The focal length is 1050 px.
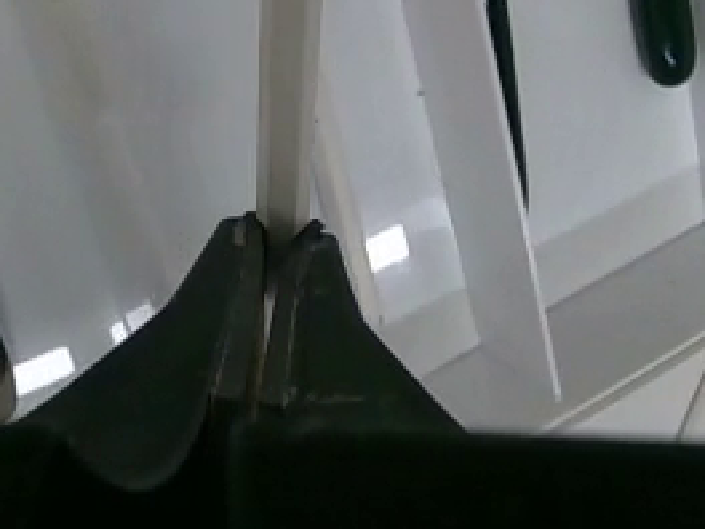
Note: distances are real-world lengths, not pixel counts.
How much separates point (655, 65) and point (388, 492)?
0.251 meters

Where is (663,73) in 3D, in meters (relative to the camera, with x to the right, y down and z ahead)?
(0.079, -0.049, 0.266)

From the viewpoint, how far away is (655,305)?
0.279 meters

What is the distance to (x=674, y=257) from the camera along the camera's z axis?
0.966ft

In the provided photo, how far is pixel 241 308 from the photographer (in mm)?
110

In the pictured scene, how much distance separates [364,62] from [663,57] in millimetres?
82

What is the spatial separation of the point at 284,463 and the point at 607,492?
0.033ft

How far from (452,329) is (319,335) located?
0.174 m

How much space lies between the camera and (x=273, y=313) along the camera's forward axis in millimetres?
110

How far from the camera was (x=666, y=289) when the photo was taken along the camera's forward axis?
0.928ft

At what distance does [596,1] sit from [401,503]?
0.243 metres

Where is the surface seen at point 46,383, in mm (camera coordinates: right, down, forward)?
(-66, 25, 229)

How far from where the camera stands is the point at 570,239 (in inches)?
11.10

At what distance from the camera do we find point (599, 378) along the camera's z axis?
260 millimetres

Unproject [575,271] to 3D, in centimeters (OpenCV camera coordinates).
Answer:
(6.0, 0.1, 28.7)

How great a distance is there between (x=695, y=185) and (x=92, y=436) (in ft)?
0.825

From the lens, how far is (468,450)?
3.5 cm

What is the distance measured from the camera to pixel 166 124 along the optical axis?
217mm
